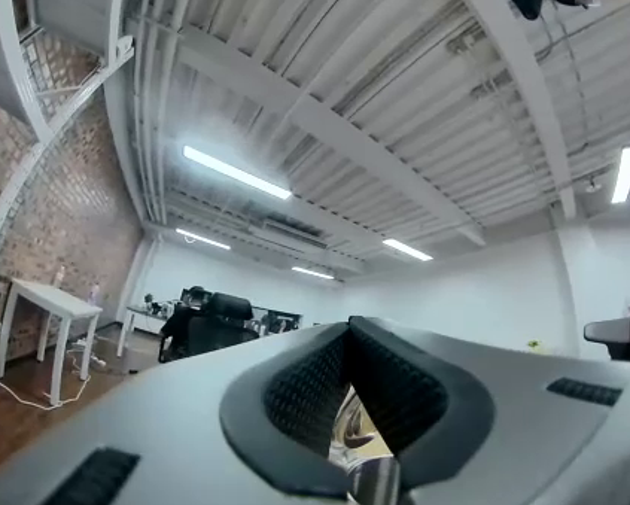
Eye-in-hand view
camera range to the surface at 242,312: 1.69 metres.
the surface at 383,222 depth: 3.78 metres.
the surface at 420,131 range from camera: 1.85 metres.
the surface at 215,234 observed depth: 4.66 metres.
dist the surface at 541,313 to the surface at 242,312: 4.05 metres.
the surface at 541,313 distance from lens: 2.45 metres.
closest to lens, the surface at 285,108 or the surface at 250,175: The surface at 285,108.
